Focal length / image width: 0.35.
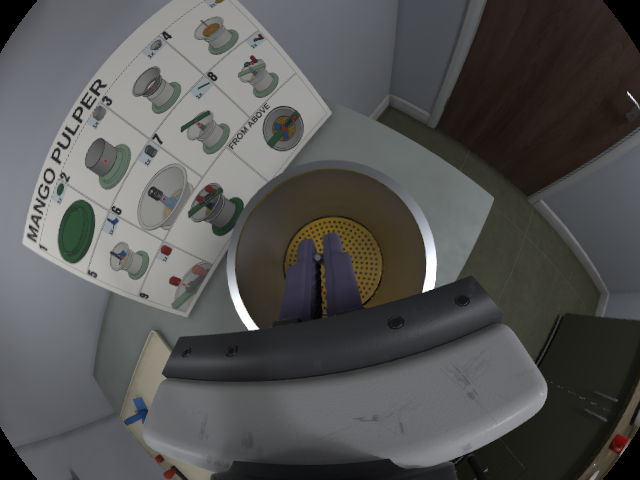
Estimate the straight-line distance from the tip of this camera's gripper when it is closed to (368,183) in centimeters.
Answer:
6.7

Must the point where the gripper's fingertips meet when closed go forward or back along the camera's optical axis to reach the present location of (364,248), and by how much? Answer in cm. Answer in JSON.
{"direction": "forward", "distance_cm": 5.4}

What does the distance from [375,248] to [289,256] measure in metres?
0.083

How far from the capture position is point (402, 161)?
30.6 centimetres

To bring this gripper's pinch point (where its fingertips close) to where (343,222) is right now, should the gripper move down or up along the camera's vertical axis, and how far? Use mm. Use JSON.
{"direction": "up", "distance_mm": 23}

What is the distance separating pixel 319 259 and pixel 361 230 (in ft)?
0.318

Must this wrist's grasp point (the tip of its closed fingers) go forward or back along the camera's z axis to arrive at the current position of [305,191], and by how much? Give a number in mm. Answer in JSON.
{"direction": "forward", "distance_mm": 38}

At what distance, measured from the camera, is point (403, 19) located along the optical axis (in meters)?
0.608

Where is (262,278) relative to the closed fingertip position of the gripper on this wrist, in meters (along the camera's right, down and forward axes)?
(-0.052, 0.028, 0.039)

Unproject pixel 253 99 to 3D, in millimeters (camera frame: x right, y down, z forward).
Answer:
(-88, -187, 247)

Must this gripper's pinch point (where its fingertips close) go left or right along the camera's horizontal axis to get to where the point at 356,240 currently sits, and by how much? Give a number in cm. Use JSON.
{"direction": "right", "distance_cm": 3.4}

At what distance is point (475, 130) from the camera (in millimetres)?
952

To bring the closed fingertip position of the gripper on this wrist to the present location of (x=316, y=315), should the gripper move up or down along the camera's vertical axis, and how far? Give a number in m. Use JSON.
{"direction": "down", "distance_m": 0.027}

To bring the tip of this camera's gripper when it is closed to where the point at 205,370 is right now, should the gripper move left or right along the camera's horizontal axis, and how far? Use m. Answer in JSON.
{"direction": "left", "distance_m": 0.037}

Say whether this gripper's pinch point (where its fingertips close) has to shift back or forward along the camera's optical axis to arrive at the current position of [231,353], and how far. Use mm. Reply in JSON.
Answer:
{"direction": "back", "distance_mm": 93}

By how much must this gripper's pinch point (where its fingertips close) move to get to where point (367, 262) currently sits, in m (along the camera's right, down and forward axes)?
(0.043, 0.015, 0.051)

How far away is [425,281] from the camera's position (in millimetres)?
147

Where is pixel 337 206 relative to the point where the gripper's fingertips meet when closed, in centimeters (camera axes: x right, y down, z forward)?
(1.5, -3.7, 5.2)

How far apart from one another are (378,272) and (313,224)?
0.254ft

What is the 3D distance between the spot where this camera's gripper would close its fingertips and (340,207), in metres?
0.066
